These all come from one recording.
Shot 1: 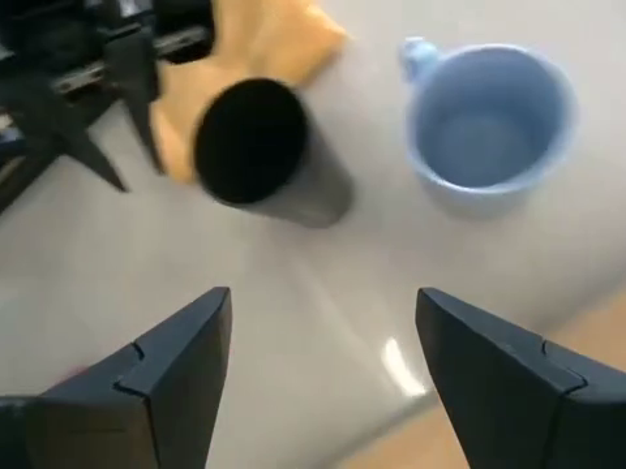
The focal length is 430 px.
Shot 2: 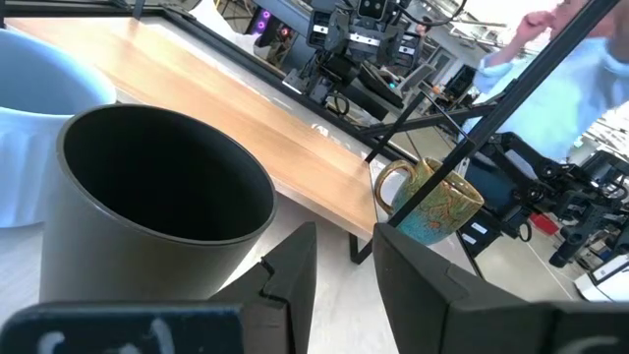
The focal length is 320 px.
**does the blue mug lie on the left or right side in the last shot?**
left

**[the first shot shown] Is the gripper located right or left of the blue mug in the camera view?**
left

